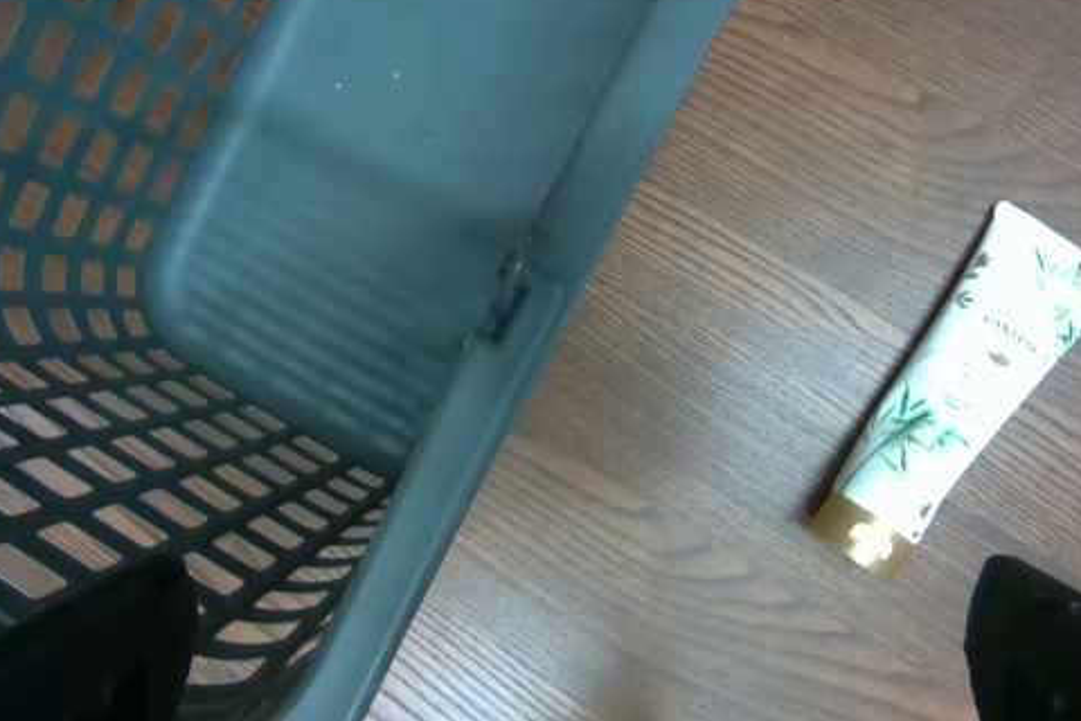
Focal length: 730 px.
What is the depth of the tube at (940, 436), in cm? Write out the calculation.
True size ≈ 21.1 cm
Endpoints: (862, 564), (1063, 240)
Size in pixels = √((1063 − 862)² + (564 − 240)²) = 381 px
Depth = focal length × true size / size in pixels = 730 × 21.1 / 381 = 40.4 cm
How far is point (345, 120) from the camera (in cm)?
45.5
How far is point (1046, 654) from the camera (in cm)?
7.8
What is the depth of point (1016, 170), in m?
0.410
